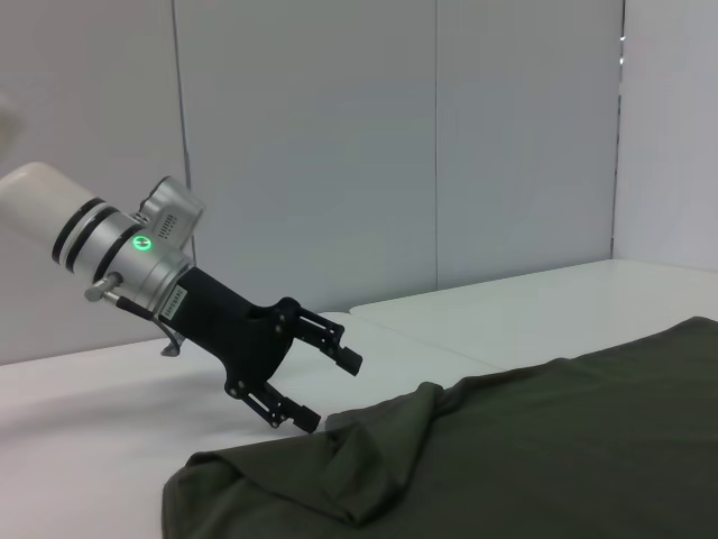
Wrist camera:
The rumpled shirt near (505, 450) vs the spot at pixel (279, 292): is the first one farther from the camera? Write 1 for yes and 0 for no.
0
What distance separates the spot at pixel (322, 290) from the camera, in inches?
38.2in
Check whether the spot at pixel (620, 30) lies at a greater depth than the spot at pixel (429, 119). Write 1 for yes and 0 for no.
1
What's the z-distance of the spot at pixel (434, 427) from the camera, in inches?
21.2in
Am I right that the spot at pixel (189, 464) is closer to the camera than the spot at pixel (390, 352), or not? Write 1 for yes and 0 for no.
1
